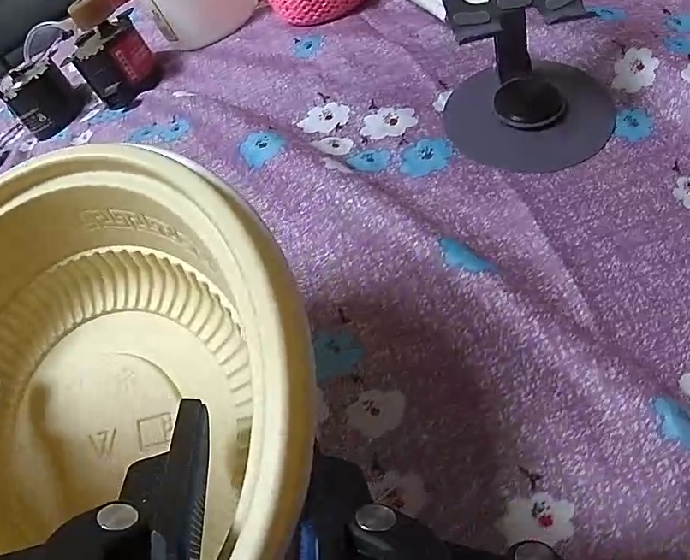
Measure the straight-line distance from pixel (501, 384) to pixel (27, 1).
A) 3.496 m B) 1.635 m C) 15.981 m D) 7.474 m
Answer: B) 1.635 m
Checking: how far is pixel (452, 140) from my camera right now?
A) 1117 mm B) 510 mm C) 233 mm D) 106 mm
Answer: C) 233 mm
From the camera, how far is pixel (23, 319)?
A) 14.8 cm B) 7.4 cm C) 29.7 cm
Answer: A) 14.8 cm
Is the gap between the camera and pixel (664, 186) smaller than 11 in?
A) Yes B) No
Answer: A) Yes
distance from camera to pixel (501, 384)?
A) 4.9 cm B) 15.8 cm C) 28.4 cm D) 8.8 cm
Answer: B) 15.8 cm
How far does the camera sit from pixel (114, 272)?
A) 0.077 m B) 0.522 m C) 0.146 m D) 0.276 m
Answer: C) 0.146 m
